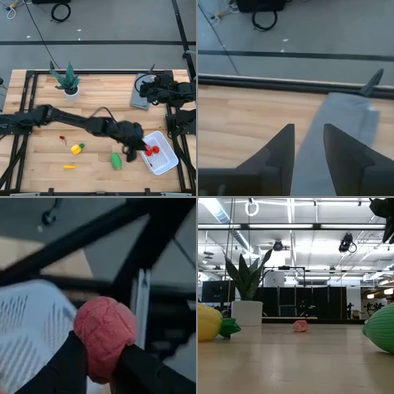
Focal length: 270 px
### Estimate depth: the surface at (6, 381). Give it in centimeters.
roughly 32.7 cm

### Camera-to-pink-red ball near (104, 326) range in centimeters?
roughly 8.8 cm

### What's the depth of the surface at (52, 220) in this frame in centimeters?
roughly 185.5 cm

